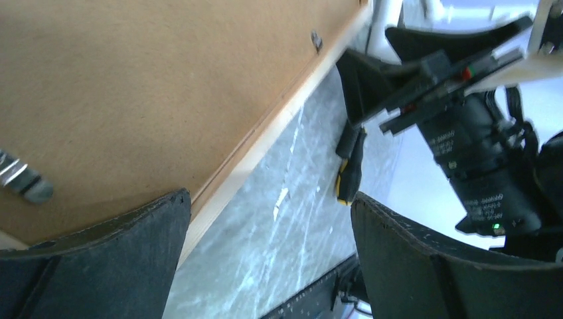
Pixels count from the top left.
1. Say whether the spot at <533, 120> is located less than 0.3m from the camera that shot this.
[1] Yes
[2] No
2
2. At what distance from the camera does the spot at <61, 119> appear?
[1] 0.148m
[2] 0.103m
2
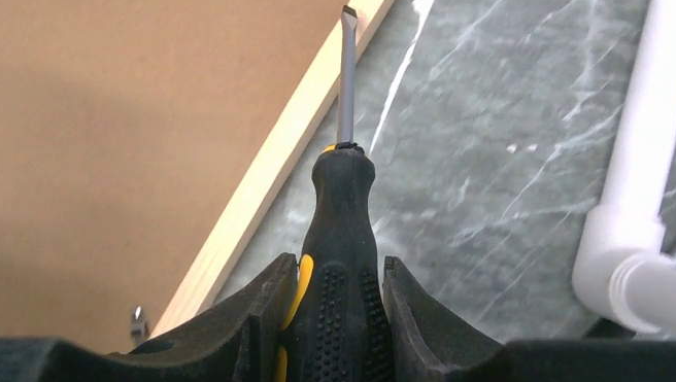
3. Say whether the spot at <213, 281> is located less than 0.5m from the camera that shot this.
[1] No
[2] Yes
2
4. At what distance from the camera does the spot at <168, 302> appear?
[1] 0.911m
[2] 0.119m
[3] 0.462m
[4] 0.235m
4
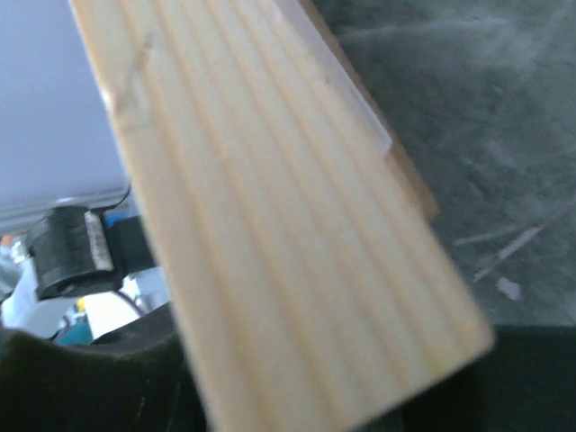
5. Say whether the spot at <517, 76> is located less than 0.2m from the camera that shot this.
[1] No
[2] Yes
2
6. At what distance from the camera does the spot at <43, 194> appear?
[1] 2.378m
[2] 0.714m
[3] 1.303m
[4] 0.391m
2
